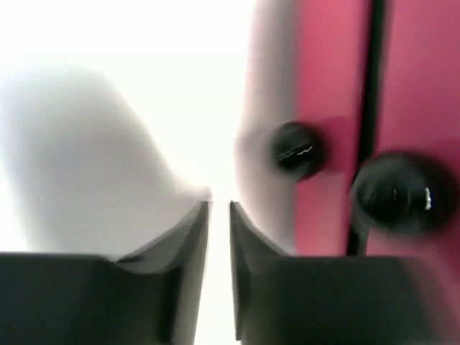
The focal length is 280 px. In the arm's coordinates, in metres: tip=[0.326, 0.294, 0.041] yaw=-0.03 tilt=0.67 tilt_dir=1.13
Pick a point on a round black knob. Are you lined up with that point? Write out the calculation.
Round black knob: pixel (297, 147)
Going straight down, the gripper lands at: (208, 194)
Error right in the picture ≈ 0.032 m
Error up in the picture ≈ 0.035 m
Picture right, in the arm's axes = (cos(yaw), sin(yaw)) = (cos(-0.03), sin(-0.03)) = (1.000, -0.030)
Picture up, in the arm's axes = (-sin(yaw), cos(yaw)) = (0.030, 1.000)
Move = error right * picture right + error up * picture up = 0.032 * (1.000, -0.030) + 0.035 * (0.030, 1.000) = (0.033, 0.034) m
Goal = tip + move = (0.326, 0.294) + (0.033, 0.034) = (0.359, 0.328) m
Distance to move = sqrt(0.033^2 + 0.034^2) = 0.047 m
Lined up (within 0.02 m)? 0.047 >= 0.02, so no
